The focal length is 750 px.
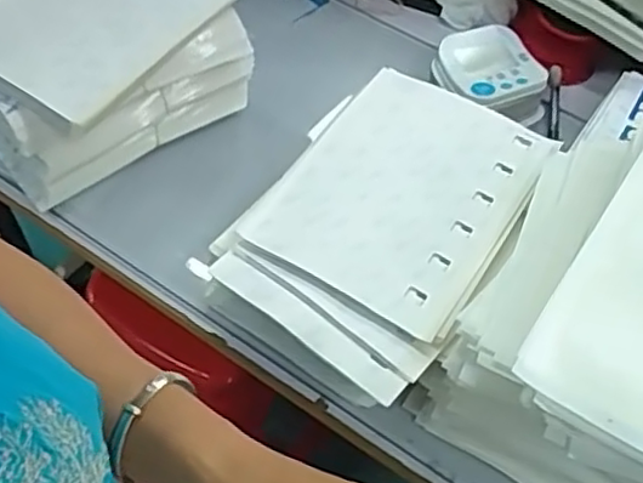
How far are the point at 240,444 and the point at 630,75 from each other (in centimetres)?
58.0

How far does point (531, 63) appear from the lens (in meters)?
0.760

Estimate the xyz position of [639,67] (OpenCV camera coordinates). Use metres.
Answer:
(0.313, -0.169, 0.747)

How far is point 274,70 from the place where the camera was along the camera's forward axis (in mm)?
812

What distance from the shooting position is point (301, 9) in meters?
0.845

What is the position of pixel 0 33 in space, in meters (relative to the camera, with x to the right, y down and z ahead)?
(-0.269, -0.173, 0.648)

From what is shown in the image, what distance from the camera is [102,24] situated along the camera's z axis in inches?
25.82

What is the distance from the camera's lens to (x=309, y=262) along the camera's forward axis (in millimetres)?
557

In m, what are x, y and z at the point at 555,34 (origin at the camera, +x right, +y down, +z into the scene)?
(0.239, -0.209, 0.780)

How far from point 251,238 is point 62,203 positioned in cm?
22.4

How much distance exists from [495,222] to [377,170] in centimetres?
10.3

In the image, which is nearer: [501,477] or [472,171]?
[501,477]

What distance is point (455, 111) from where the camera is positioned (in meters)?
0.655

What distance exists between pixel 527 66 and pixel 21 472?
64.5cm

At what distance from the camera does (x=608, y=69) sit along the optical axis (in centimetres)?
79.3

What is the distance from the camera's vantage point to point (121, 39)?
2.112 feet

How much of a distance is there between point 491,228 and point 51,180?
1.238 feet

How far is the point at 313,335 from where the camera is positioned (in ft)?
1.770

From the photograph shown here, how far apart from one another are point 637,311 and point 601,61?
0.415 metres
